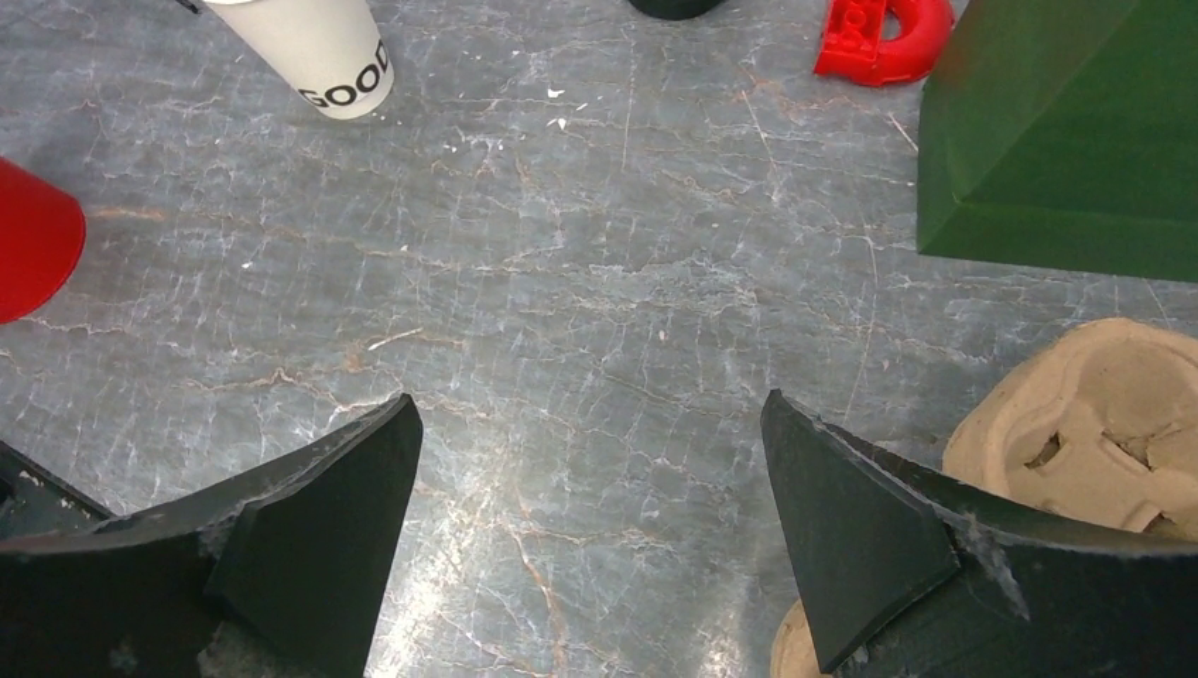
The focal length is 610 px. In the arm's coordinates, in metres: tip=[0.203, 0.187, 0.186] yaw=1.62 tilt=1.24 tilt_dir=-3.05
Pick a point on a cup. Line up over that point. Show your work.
Cup: at (314, 36)
Where the gripper would land: (637, 490)
Error right in the image ≈ -0.179 m
Error up in the image ≈ 0.255 m
Image right, in the arm's axes = (cos(yaw), sin(yaw)) = (cos(1.62), sin(1.62)) = (-0.049, 0.999)
Image up, in the arm's axes = (-sin(yaw), cos(yaw)) = (-0.999, -0.049)
Move = error right * image right + error up * image up = -0.179 * (-0.049, 0.999) + 0.255 * (-0.999, -0.049) = (-0.246, -0.191) m
Goal = tip + move = (0.203, 0.187) + (-0.246, -0.191) = (-0.043, -0.004) m
Distance to move = sqrt((-0.246)^2 + (-0.191)^2) = 0.311 m
Lined up before moving (within 0.02 m)? 0.311 >= 0.02, so no
